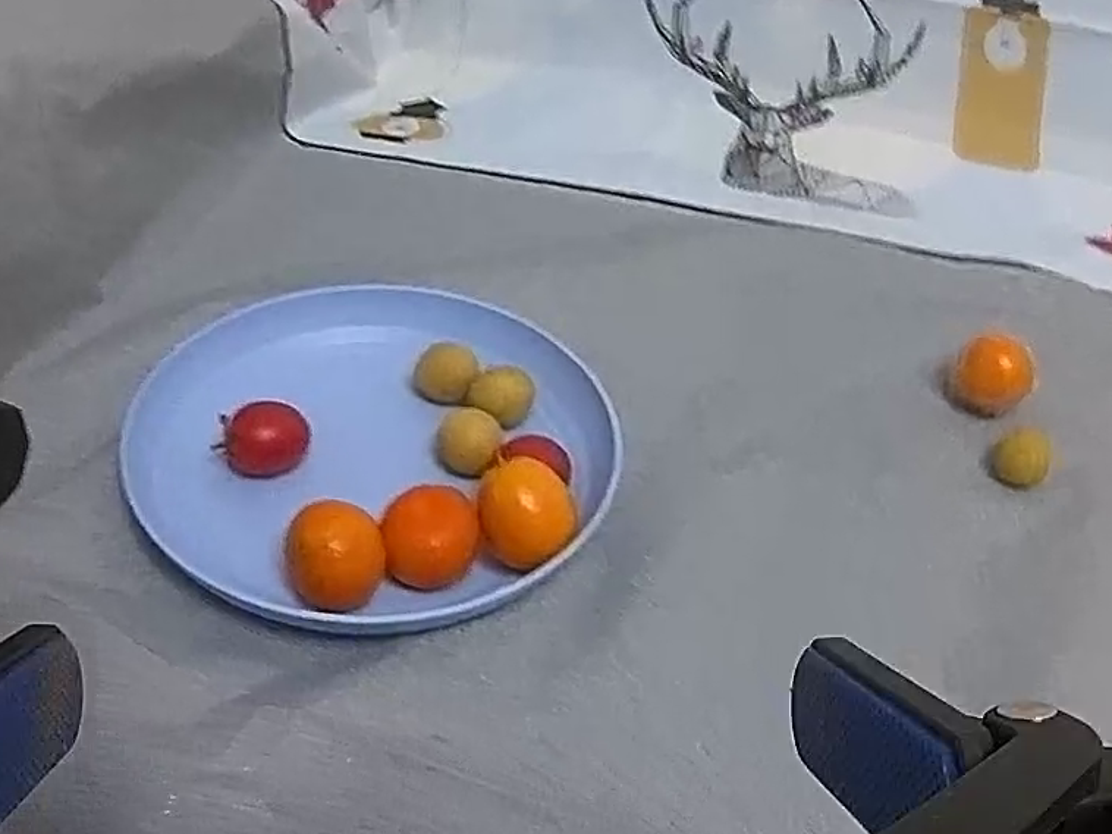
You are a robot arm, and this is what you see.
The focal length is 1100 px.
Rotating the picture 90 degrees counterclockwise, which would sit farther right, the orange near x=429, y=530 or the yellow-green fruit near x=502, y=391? The orange.
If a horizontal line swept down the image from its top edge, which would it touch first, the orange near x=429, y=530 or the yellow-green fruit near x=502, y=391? The yellow-green fruit.
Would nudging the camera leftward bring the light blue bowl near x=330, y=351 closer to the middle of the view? Yes.
